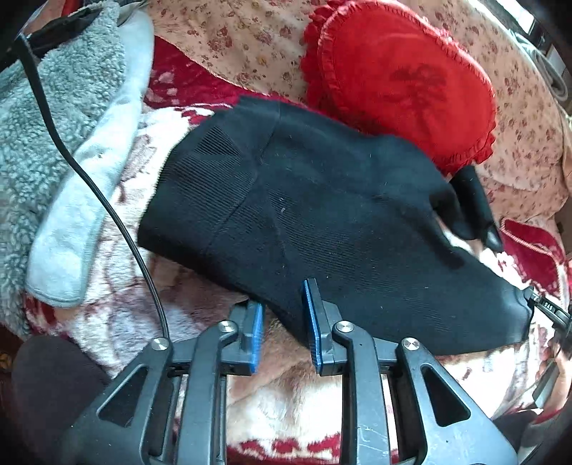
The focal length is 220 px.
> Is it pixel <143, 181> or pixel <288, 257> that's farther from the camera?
pixel <143, 181>
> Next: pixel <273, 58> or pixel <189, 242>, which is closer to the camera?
pixel <189, 242>
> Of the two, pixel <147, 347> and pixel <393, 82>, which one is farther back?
pixel <393, 82>
